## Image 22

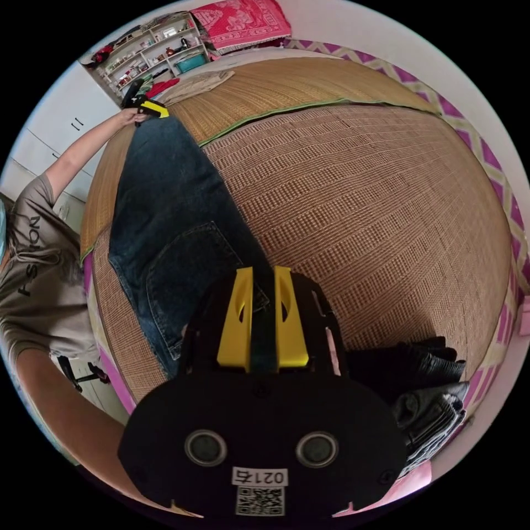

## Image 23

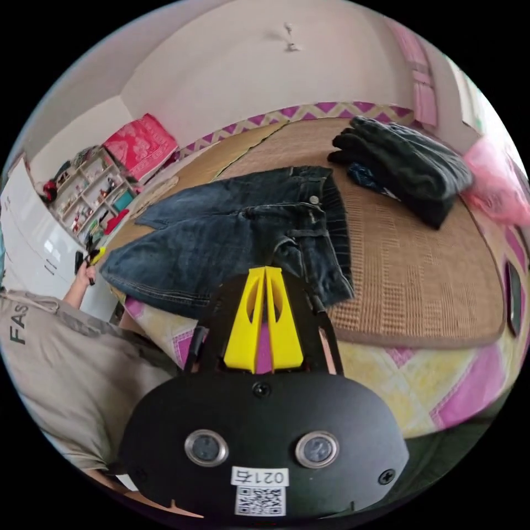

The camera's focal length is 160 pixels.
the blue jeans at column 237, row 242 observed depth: 44.5 centimeters
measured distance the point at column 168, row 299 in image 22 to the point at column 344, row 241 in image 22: 36.8 centimeters
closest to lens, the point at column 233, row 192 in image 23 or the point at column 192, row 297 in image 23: the point at column 192, row 297 in image 23
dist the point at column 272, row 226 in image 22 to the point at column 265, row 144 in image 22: 24.3 centimeters
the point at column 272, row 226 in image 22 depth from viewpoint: 29.3 centimeters
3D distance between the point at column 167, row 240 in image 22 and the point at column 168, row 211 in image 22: 7.3 centimeters
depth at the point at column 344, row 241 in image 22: 27.2 centimeters
